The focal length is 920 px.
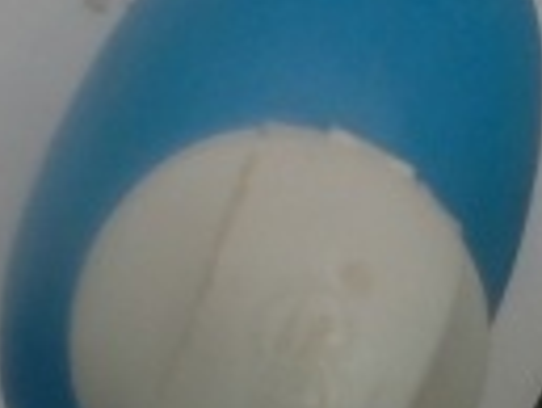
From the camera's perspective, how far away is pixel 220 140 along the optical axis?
0.247ft

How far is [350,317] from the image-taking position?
0.064 m

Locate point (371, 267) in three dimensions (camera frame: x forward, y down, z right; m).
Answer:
(0.066, 0.004, 0.007)

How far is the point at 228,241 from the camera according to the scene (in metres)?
0.066

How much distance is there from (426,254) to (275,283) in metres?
0.012

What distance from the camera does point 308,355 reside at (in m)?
0.063

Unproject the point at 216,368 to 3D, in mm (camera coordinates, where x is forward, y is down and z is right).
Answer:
(62, 11, -4)

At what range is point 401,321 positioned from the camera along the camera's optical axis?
0.066 metres

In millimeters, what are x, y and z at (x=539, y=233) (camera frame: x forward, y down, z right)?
(267, 8, 76)

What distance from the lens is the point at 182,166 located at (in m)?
0.075

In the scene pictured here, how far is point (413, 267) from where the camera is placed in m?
0.068

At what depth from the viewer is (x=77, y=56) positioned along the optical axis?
0.249 metres

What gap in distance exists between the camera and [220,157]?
7.2 centimetres
